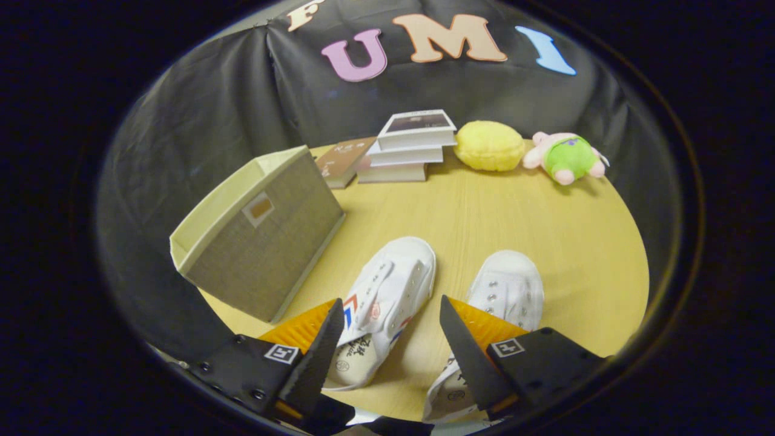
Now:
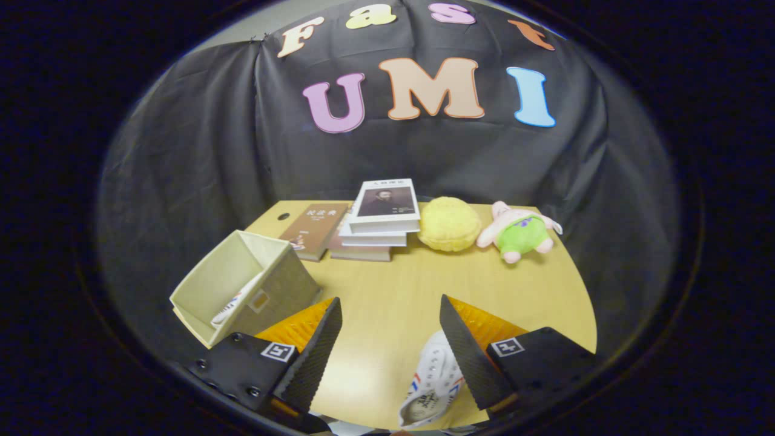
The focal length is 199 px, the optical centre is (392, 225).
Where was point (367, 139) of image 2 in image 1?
[393, 83]
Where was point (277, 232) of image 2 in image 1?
hidden
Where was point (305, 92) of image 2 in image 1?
[324, 51]
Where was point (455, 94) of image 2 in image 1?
[474, 41]
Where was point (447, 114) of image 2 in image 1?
[470, 56]
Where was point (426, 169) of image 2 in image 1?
[459, 107]
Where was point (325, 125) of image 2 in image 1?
[348, 75]
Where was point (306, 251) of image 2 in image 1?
[331, 178]
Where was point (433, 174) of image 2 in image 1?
[467, 110]
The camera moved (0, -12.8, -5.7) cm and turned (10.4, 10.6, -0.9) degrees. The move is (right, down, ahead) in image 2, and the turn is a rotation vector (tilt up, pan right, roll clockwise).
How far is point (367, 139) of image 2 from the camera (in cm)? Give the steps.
Same point in image 1: (393, 83)
Lens distortion: too large to triangulate
Estimated depth ≈ 73.1 cm
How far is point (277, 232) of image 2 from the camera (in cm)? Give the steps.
Same point in image 1: hidden, so can't triangulate
Estimated depth ≈ 65.8 cm
